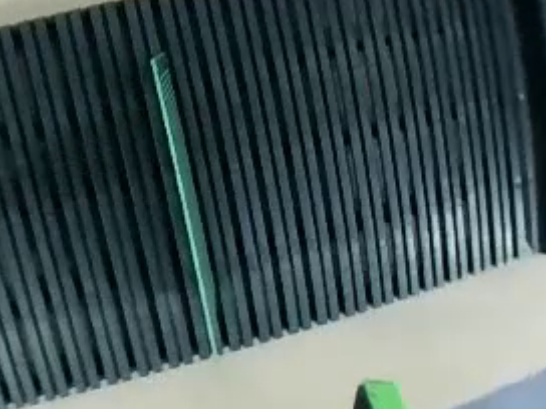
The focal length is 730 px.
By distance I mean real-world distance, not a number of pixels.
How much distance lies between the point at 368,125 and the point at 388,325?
0.121m

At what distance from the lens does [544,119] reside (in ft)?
1.230

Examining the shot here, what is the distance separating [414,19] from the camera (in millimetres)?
353

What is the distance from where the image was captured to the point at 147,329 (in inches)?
13.28

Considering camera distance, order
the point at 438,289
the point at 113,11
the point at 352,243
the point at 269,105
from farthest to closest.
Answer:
the point at 438,289 → the point at 352,243 → the point at 269,105 → the point at 113,11

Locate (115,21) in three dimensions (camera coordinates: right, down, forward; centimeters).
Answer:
(-6.8, -8.1, 30.4)

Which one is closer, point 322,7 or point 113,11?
point 113,11

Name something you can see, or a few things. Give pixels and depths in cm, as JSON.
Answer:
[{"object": "rack", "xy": [7, 237], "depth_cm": 30.4}]

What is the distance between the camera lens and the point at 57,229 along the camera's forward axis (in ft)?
1.025

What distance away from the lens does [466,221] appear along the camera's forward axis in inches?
15.21

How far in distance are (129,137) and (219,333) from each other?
108 mm

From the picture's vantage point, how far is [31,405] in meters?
0.347

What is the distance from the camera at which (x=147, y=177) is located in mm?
322

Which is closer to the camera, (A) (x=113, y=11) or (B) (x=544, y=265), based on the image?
(A) (x=113, y=11)

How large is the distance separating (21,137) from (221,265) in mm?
113

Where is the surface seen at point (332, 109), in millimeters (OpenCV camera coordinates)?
(29, -46, 348)

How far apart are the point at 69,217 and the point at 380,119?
6.27 inches

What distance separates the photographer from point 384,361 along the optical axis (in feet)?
1.347
